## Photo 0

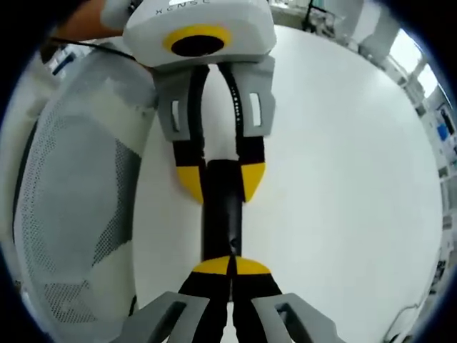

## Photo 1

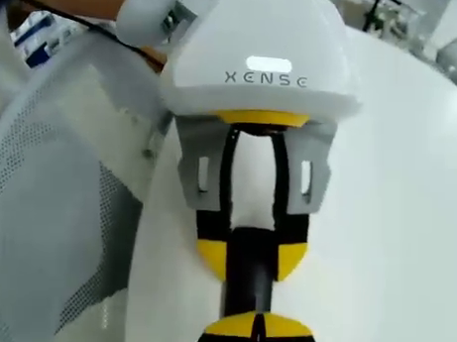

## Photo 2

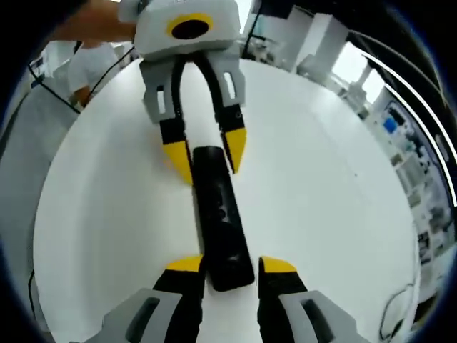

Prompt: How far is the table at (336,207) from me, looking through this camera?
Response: The estimated depth of the table at (336,207) from the camera is 18.5 centimeters.

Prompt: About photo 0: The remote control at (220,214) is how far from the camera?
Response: Measured from the camera, the remote control at (220,214) is 14.3 centimeters away.

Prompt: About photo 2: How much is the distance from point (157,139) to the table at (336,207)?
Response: Straight-line distance, point (157,139) to the table at (336,207): 27.6 centimeters.

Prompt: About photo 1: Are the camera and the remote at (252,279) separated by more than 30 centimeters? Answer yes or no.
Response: No.

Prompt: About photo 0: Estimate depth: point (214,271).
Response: The depth of point (214,271) is 7.7 centimeters.

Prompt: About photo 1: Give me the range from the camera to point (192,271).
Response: The range from the camera to point (192,271) is 16.3 centimeters.

